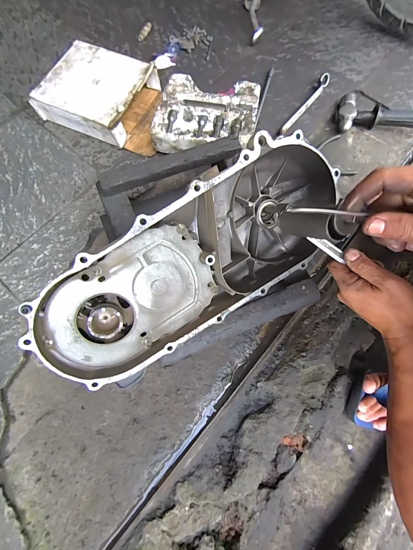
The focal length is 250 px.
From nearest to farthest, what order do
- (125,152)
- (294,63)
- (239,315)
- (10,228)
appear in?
(239,315) < (10,228) < (125,152) < (294,63)

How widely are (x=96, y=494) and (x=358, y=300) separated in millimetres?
498

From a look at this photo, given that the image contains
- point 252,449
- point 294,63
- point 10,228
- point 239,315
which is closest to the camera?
point 239,315

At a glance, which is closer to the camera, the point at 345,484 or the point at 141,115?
the point at 345,484

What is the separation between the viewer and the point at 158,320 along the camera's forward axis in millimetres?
299

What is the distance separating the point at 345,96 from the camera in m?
0.605

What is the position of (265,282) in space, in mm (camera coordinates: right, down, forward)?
(80, 11, 331)

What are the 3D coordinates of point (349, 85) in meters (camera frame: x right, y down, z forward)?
(0.363, -0.481, 0.622)

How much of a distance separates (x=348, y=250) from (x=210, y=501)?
460 mm

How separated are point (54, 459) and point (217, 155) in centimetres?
57.1

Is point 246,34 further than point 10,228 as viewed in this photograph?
Yes

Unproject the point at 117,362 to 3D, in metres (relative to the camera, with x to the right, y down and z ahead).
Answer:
(-0.105, 0.103, 0.291)

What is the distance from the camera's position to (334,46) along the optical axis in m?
0.662

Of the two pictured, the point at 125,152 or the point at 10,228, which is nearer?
the point at 10,228

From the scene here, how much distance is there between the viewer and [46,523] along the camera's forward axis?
382mm

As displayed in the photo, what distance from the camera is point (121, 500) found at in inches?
15.52

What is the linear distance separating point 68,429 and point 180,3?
112.5cm

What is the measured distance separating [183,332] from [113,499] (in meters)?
0.327

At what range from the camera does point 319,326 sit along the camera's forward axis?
1.599ft

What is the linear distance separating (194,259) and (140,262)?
0.063 m

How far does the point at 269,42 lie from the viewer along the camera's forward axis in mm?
675

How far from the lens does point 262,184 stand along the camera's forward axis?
0.364 metres

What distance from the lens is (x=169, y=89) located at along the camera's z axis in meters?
0.555
